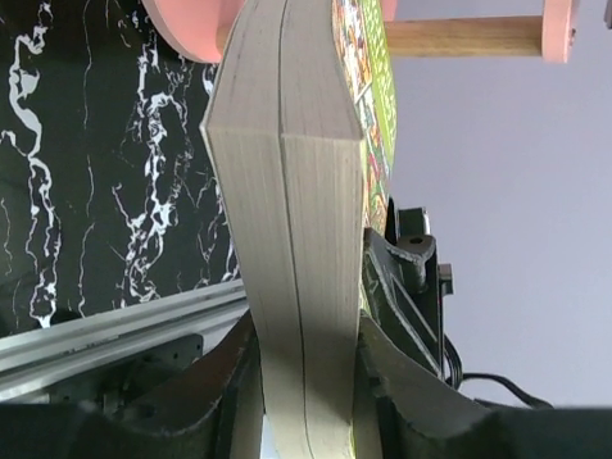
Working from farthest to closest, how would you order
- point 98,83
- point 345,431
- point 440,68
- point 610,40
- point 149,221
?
point 440,68 > point 610,40 > point 149,221 > point 98,83 > point 345,431

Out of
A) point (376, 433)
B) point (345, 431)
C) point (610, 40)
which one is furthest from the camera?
point (610, 40)

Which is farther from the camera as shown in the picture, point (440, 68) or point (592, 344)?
point (440, 68)

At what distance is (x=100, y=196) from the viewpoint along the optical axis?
46.2cm

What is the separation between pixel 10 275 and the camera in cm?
39.7

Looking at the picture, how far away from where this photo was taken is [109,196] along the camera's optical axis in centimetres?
47.1

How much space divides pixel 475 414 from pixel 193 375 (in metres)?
0.05

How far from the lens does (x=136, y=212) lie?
0.50m

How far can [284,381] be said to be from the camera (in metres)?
0.13

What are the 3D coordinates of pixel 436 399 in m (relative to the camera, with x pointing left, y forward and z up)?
(-0.022, 0.083, -0.029)

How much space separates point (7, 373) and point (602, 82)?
0.67 meters

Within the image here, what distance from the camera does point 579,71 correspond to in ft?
1.91

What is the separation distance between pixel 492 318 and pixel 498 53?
36.2 cm

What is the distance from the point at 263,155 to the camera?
87 mm

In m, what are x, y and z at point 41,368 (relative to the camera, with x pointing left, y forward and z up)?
(0.231, 0.432, -0.122)

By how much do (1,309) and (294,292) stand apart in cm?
37.3

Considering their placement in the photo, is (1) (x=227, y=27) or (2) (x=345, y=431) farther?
(1) (x=227, y=27)

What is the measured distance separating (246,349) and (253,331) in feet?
0.05

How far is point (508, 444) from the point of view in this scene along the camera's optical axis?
3.7 cm

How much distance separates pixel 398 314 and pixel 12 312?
340 millimetres

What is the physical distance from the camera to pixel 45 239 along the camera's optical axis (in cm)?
41.8

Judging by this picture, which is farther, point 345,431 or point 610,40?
point 610,40

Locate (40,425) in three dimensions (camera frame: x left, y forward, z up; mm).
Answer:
(18, 33, -13)
